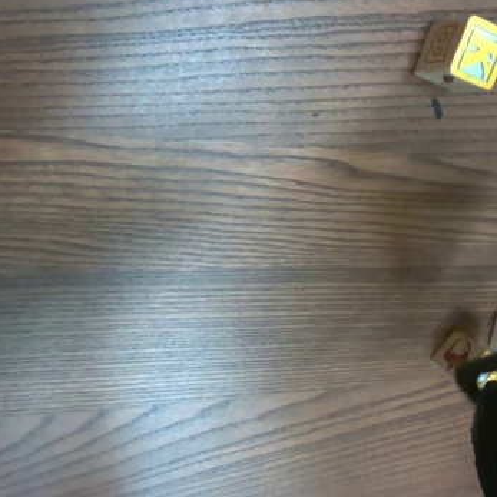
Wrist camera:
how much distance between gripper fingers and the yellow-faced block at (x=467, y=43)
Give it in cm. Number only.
22.9

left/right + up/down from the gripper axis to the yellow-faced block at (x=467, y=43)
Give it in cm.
right 12.3 and up 5.9

